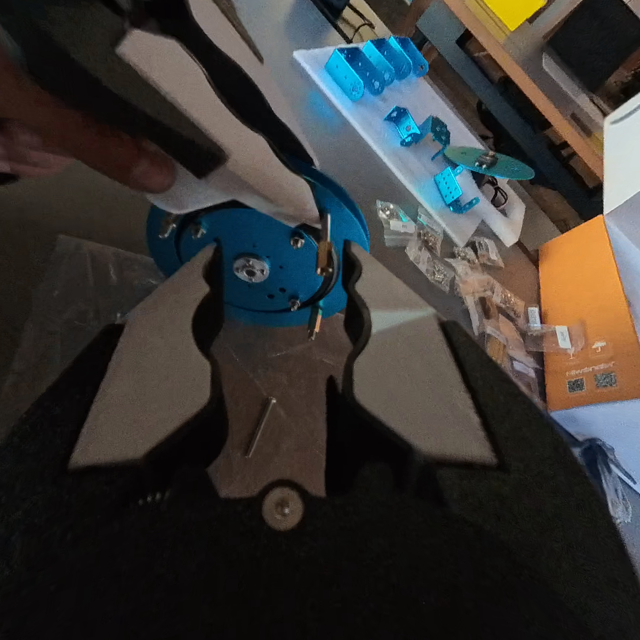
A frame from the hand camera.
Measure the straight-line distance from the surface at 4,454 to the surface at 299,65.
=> roughly 18.8 in
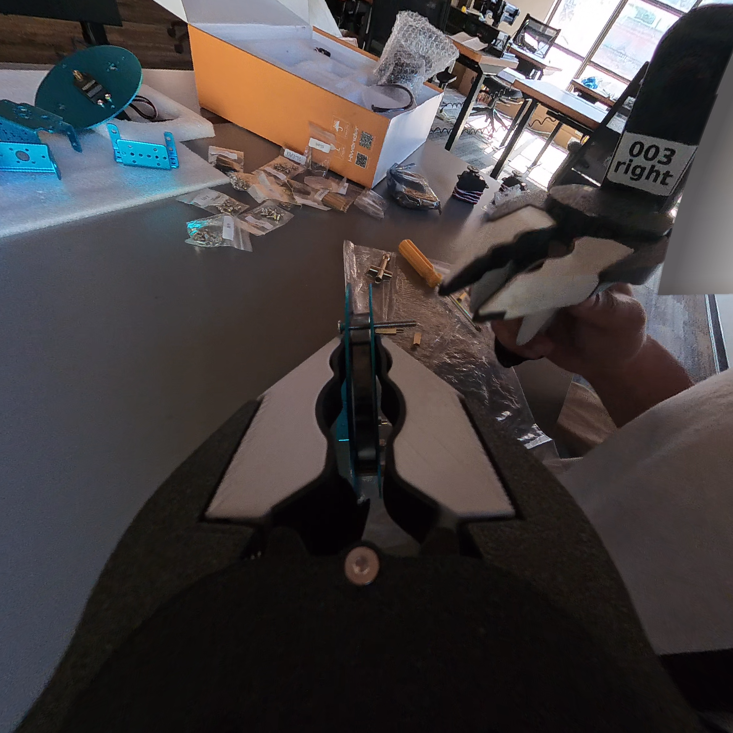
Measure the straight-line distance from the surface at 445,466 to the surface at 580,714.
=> roughly 1.6 in
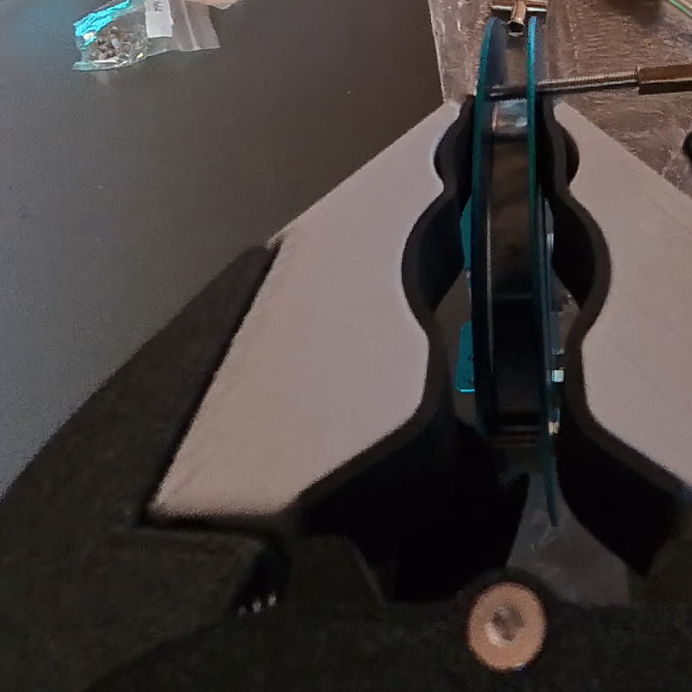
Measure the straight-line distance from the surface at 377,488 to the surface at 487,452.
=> roughly 5.9 in
